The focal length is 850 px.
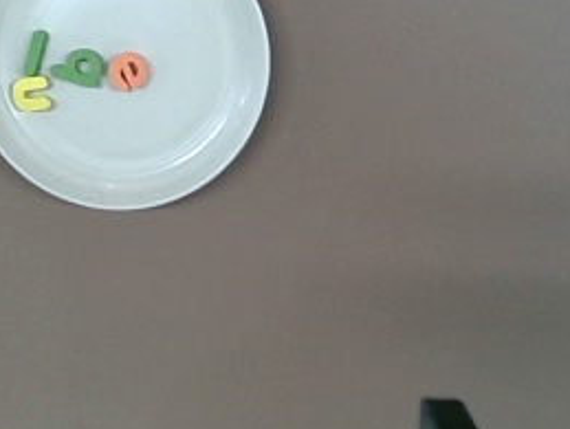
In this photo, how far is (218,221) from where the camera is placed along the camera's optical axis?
604mm

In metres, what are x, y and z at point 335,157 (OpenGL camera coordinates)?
(0.035, 0.041, -0.597)

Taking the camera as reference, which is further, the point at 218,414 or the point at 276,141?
the point at 218,414

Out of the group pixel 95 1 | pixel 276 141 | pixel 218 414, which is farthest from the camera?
pixel 218 414

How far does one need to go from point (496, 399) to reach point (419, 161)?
18.9 cm

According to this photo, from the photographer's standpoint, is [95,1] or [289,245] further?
[289,245]

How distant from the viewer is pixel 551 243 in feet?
2.052

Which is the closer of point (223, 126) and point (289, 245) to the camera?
point (223, 126)

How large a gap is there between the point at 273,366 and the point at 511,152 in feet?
0.748

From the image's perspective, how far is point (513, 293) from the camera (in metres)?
0.634

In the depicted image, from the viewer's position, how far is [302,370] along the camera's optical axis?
638 mm

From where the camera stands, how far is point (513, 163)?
608mm

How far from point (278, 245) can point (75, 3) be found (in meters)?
0.219

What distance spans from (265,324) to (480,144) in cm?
19.9

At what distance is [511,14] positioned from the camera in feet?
1.900

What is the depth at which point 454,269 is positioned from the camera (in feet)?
2.051

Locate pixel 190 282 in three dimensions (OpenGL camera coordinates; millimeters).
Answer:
(-68, -47, -615)

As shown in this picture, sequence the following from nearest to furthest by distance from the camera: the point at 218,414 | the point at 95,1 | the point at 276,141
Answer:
the point at 95,1
the point at 276,141
the point at 218,414

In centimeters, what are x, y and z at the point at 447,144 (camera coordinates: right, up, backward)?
(11.3, 5.0, -60.0)

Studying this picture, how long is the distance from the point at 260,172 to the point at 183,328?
5.01 inches

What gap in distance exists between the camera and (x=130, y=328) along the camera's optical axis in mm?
621

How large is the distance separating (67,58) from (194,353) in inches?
9.07

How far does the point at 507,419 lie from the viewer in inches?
25.97
